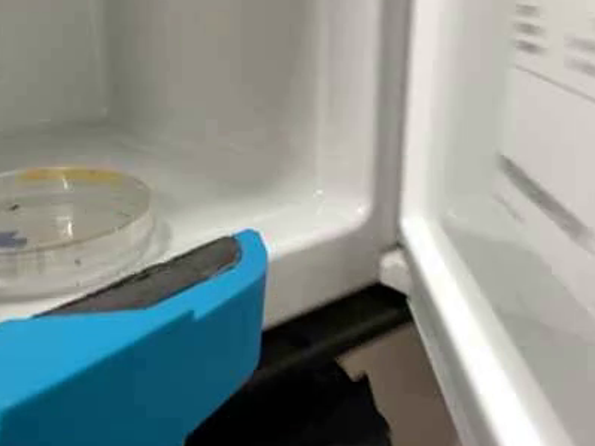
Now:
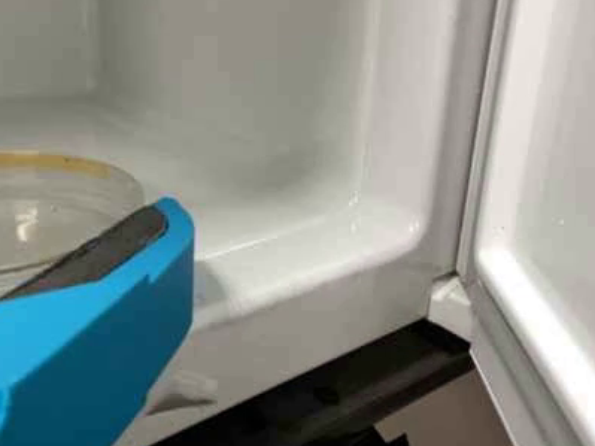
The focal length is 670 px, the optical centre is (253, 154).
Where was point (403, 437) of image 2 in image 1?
[365, 376]
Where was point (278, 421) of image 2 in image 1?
[262, 358]
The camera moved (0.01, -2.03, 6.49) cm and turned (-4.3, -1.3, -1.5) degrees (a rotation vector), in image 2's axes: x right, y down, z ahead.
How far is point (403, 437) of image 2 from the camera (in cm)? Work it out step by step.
Match in image 1: (365, 376)
Lens distortion: small
Corrected for the turn = (365, 376) rotated by (4.3, 1.3, 1.5) degrees = (373, 325)
Disparity in y = 325 − 437 = -112 px
Pixels from centre = 325 − 154 = 171 px
Depth = (focal length × move down − pixels from centre × move ahead) ÷ disparity = (670 × (-2.03) − 171 × 6.49) ÷ (-112) = (-1360.1 − 1109.79) ÷ (-112) = -2469.89 ÷ (-112) = 22.1 cm
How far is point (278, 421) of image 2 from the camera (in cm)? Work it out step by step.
Match in image 1: (262, 358)
Lens distortion: small
Corrected for the turn = (262, 358) rotated by (4.3, 1.3, 1.5) degrees = (272, 305)
Disparity in y = 305 − 421 = -116 px
Pixels from centre = 305 − 154 = 151 px
Depth = (focal length × move down − pixels from centre × move ahead) ÷ disparity = (670 × (-2.03) − 151 × 6.49) ÷ (-116) = (-1360.1 − 979.99) ÷ (-116) = -2340.09 ÷ (-116) = 20.2 cm
